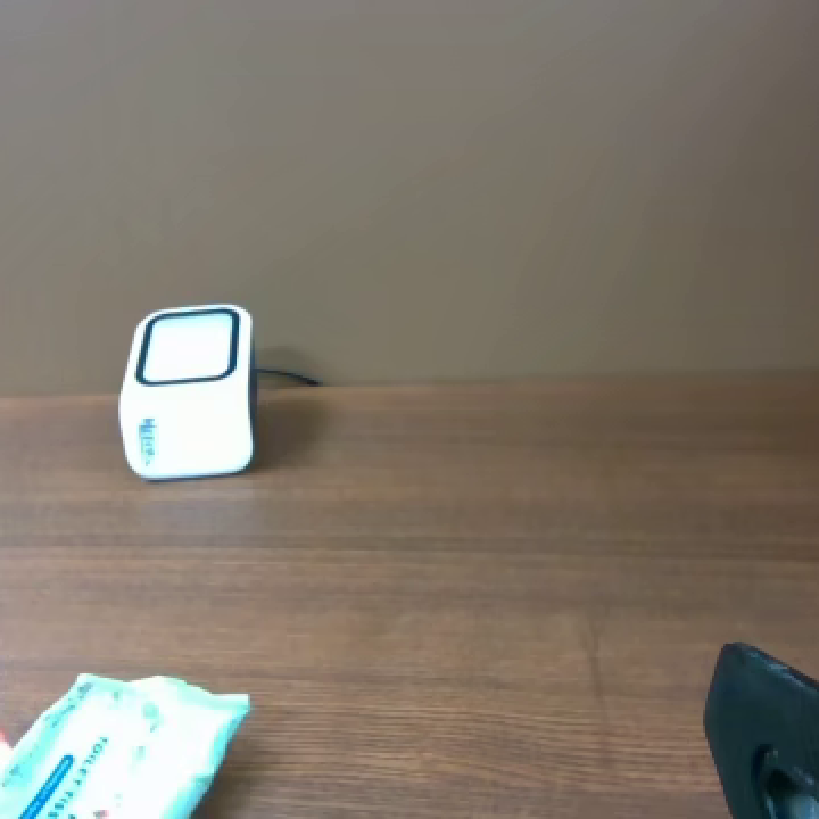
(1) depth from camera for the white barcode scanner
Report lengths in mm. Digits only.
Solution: 508
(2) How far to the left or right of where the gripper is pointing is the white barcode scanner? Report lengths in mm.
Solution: left 115
